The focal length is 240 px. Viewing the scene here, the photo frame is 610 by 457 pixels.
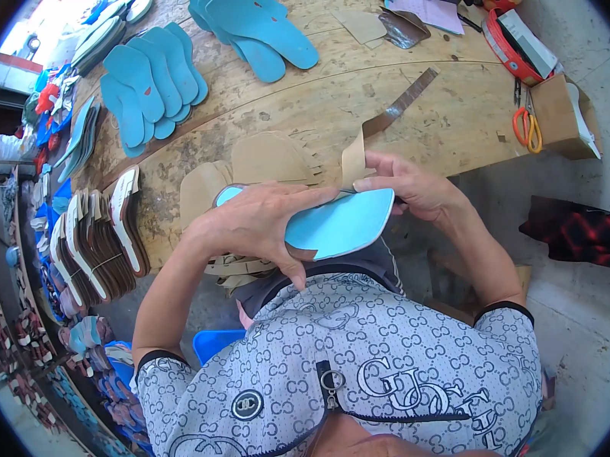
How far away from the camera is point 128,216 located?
1.267 ft

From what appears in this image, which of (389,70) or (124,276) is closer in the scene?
(389,70)

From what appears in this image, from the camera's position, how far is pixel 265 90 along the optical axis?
0.371 meters

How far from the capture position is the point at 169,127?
37.9 cm

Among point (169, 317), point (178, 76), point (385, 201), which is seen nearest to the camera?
point (385, 201)

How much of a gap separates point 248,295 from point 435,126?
51.8cm

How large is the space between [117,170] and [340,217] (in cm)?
53.1

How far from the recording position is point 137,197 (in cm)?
41.6

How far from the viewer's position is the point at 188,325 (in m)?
1.296

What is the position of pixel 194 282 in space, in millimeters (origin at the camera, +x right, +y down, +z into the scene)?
(-122, 59, 233)

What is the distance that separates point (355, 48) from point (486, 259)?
1.416 ft

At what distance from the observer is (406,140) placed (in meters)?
0.360

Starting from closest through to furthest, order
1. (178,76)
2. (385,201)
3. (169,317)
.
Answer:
(385,201) < (169,317) < (178,76)

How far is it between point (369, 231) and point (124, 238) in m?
0.486

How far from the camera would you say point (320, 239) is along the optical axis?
0.237 metres

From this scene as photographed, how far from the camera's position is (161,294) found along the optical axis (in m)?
0.220

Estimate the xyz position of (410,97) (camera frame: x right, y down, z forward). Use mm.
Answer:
(193, -242, 350)

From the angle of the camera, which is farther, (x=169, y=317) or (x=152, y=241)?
(x=152, y=241)

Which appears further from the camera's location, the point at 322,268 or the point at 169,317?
the point at 322,268

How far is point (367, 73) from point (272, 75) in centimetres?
17.4

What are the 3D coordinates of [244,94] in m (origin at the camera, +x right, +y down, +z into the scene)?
(-0.114, -0.248, 0.375)

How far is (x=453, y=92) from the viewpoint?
33.9 centimetres

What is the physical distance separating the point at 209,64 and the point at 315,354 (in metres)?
0.542
